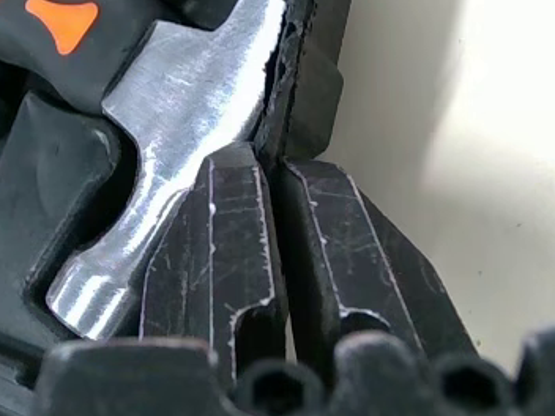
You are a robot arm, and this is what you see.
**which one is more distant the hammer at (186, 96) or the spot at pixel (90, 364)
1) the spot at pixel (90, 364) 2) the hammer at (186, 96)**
2) the hammer at (186, 96)

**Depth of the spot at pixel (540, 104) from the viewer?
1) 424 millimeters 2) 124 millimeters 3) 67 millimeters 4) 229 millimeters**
2) 124 millimeters

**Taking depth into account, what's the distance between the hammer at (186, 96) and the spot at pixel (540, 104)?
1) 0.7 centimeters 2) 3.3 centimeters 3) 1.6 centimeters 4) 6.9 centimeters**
4) 6.9 centimeters

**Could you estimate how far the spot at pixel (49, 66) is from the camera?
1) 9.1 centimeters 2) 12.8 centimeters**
2) 12.8 centimeters

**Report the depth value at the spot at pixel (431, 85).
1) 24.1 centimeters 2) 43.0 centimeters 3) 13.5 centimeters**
3) 13.5 centimeters

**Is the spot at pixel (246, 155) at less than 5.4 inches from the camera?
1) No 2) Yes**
2) Yes

